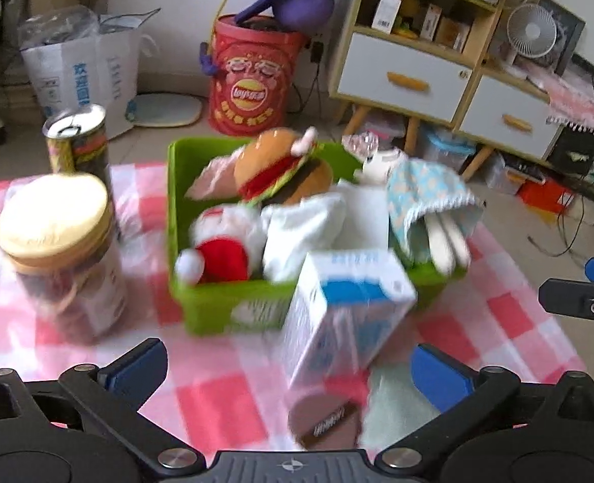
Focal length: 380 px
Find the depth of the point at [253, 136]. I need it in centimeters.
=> 114.5 cm.
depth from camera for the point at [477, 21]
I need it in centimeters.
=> 89.8 cm.
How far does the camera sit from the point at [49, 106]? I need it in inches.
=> 34.5 in.
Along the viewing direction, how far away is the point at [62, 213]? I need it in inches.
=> 8.4 in.
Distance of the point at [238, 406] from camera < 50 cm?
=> Yep.
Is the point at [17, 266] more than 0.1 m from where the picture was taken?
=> Yep.
